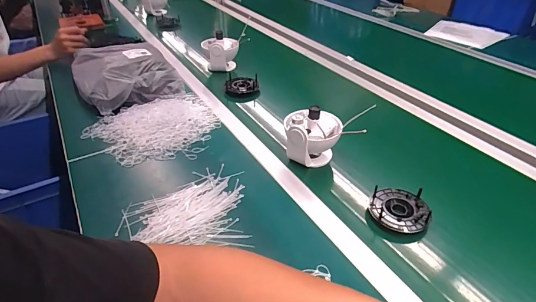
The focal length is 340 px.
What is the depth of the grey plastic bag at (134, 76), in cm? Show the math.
Edge pixels: (79, 95), (175, 69)
Actual size ~ 27.9 cm
Size in pixels = sqrt((175 - 79)**2 + (95 - 69)**2) = 99 px
Distance = focal length * actual size / size in pixels = 340 * 27.9 / 99 = 95.8 cm
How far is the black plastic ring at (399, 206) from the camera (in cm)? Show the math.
Edge pixels: (367, 210), (431, 210)
Actual size ~ 11.2 cm
Size in pixels = 431 - 367 = 64 px
Distance = focal length * actual size / size in pixels = 340 * 11.2 / 64 = 59.5 cm
